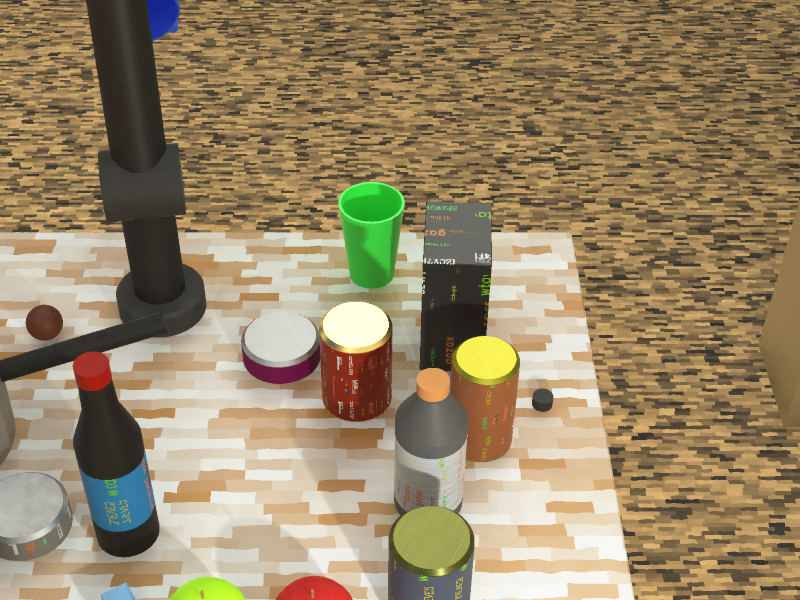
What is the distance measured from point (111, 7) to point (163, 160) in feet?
0.55

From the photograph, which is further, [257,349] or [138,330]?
[257,349]

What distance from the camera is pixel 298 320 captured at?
4.546ft

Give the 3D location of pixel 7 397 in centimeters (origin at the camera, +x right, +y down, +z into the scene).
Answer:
(-39.6, 9.8, 128.1)

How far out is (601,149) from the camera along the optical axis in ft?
10.34

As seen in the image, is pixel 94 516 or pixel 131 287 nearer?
pixel 94 516

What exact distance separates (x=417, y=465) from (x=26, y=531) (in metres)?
0.37

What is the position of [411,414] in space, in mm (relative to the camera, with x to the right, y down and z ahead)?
(10, 104, 1149)

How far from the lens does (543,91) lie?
10.943 ft

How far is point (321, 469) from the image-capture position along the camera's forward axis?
127.8cm

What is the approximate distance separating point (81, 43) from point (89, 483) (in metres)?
2.58

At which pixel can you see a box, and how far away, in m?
[454,278], 1.286 m

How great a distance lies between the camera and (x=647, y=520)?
2.32 meters

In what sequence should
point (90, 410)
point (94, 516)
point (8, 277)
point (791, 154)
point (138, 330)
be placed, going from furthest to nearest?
point (791, 154) → point (8, 277) → point (138, 330) → point (94, 516) → point (90, 410)

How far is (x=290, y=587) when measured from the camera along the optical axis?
110.1cm

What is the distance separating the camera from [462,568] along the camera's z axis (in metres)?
1.07

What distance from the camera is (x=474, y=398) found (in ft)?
4.00

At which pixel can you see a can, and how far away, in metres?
[430,555], 1.071 metres

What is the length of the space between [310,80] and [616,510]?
90.70 inches
